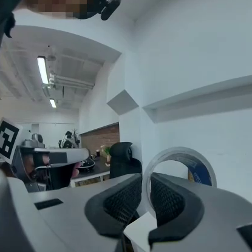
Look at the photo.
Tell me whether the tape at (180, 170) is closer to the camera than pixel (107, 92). Yes
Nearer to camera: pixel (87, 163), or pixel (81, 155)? Pixel (81, 155)
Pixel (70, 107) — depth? 512.5 cm
